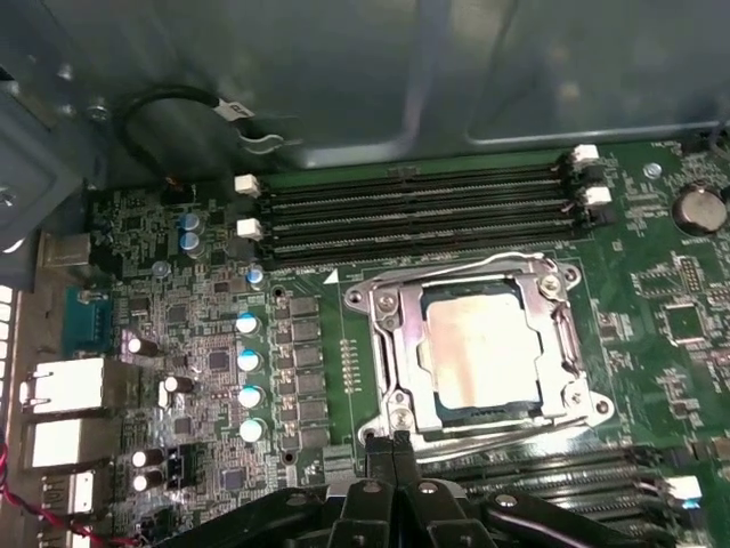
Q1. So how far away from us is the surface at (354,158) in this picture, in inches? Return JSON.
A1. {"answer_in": 8.2}

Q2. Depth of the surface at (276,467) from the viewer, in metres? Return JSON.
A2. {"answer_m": 0.173}

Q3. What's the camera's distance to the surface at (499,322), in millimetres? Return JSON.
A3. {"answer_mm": 183}

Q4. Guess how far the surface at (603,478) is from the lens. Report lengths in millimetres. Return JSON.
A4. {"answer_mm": 171}

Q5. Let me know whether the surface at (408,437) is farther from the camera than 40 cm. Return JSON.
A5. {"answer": false}

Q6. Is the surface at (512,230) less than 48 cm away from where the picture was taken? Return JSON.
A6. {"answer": true}

